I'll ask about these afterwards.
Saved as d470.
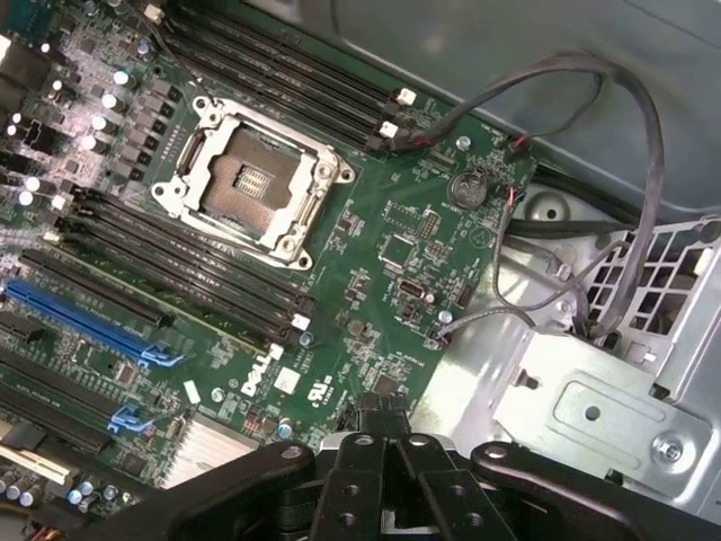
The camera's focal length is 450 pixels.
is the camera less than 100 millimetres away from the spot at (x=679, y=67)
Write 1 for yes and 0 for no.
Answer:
0
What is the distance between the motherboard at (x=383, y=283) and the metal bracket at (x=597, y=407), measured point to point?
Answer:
approximately 125 millimetres
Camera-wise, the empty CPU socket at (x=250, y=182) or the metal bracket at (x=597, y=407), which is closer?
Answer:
the metal bracket
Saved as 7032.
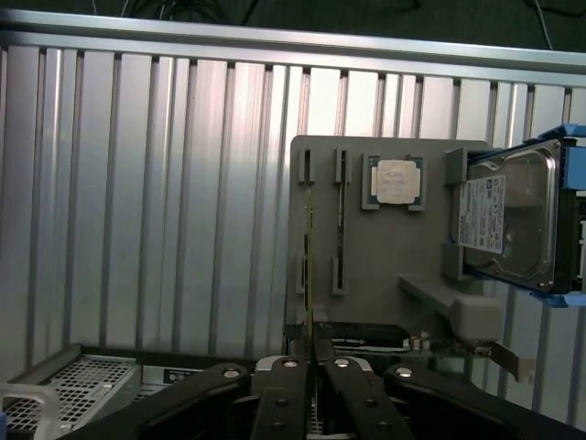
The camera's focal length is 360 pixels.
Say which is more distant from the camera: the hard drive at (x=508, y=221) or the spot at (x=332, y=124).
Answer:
the spot at (x=332, y=124)
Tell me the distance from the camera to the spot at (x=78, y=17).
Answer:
approximately 374 millimetres
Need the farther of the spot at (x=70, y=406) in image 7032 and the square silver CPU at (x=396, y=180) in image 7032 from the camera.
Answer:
the square silver CPU at (x=396, y=180) in image 7032
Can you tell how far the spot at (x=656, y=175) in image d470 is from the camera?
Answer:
approximately 170 millimetres
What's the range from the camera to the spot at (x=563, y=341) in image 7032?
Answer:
approximately 390 millimetres
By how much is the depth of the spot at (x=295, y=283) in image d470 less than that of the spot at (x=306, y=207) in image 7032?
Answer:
109 millimetres
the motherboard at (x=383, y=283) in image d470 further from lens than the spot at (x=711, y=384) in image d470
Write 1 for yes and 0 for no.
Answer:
1
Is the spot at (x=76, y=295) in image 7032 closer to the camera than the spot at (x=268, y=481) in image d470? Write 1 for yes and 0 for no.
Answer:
0
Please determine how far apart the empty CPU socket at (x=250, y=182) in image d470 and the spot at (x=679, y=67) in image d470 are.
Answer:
approximately 204 millimetres
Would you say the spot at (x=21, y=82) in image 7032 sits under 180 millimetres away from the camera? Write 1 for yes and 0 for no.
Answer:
0
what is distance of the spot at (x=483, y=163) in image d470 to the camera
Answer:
approximately 258 millimetres
